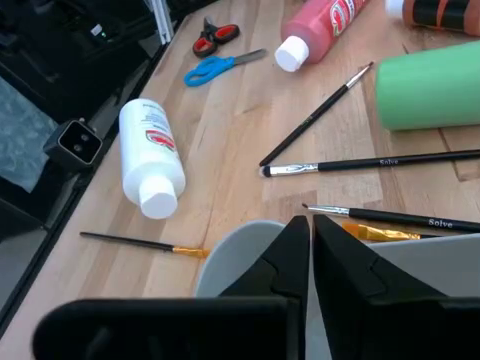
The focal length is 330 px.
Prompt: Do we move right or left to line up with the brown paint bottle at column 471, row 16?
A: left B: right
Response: B: right

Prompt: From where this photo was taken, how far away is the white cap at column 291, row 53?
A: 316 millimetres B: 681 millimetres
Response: A: 316 millimetres

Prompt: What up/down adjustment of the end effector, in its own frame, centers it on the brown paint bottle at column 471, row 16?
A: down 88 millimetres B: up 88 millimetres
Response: B: up 88 millimetres

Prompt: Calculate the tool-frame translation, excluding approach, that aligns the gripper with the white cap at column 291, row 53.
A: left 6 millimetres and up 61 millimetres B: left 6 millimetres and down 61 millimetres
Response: A: left 6 millimetres and up 61 millimetres

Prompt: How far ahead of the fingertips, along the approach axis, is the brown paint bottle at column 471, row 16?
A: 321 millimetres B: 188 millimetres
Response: B: 188 millimetres

